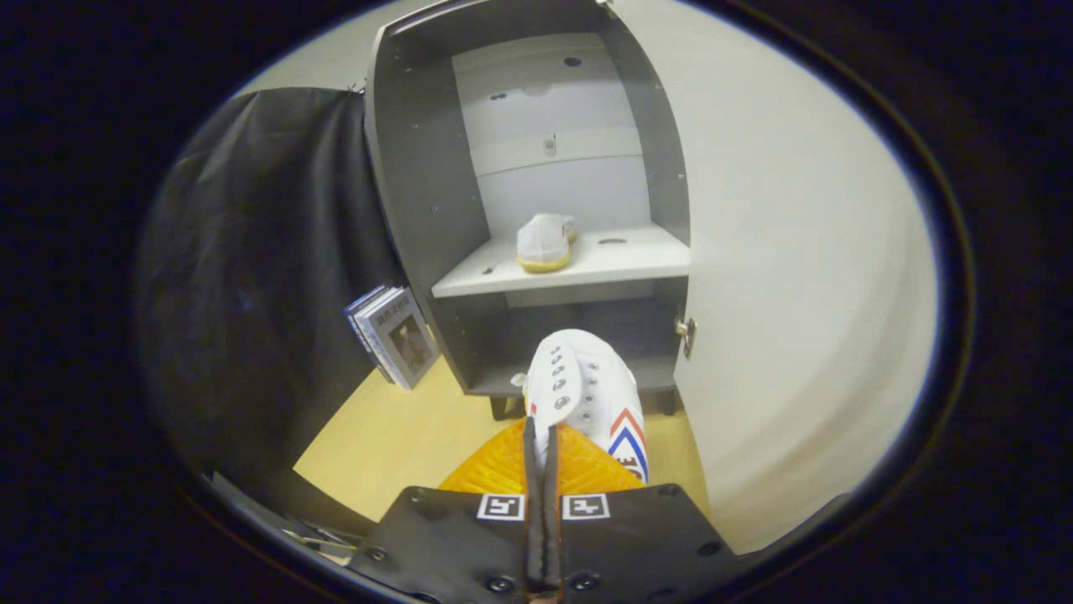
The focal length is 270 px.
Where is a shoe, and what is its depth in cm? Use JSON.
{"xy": [549, 231], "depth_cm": 29.4}
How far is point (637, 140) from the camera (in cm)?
40.3
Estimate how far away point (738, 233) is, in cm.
16.3
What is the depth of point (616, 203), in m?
0.491
